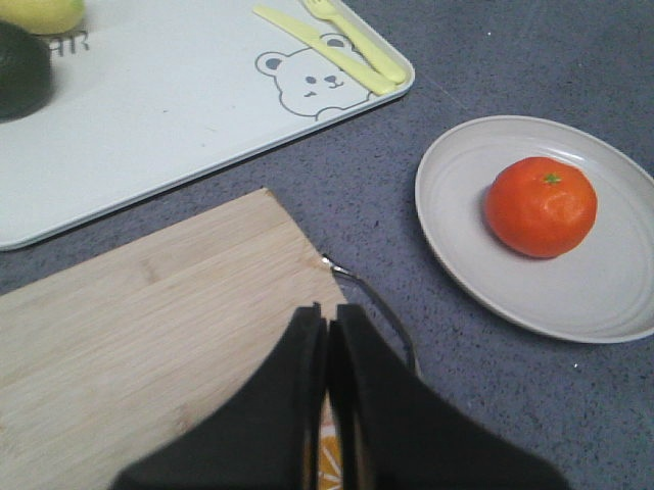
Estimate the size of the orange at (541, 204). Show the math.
True size: about 6.6 cm
Opposite edges: (518, 251), (562, 164)
Size in the image = sqrt((562 - 518)^2 + (251 - 164)^2) = 97 px
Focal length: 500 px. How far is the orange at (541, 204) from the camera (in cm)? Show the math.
Distance = focal length * true size / size in the image = 500 * 6.6 / 97 = 34.0 cm
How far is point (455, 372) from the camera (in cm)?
31.1
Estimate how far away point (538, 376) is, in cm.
31.5
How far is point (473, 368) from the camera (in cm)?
31.3
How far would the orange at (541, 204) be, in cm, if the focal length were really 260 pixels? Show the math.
Distance = focal length * true size / size in the image = 260 * 6.6 / 97 = 17.7 cm
